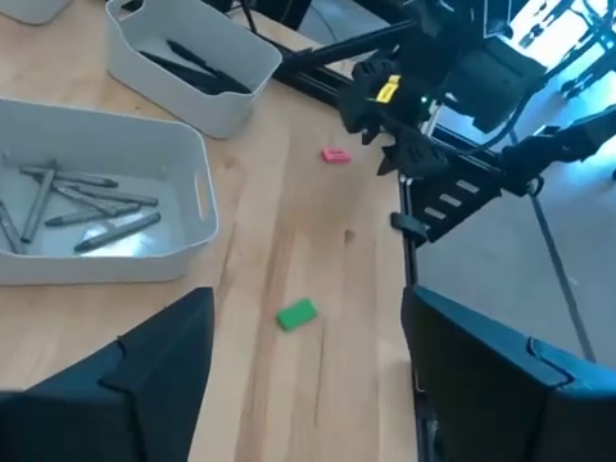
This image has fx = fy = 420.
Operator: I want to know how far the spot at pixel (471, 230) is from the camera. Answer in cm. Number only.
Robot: 231.4
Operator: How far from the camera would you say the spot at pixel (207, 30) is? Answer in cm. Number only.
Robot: 55.7
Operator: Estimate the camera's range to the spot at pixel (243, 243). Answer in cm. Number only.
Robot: 45.5
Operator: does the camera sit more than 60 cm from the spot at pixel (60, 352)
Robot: no
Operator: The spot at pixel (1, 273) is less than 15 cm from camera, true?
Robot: no
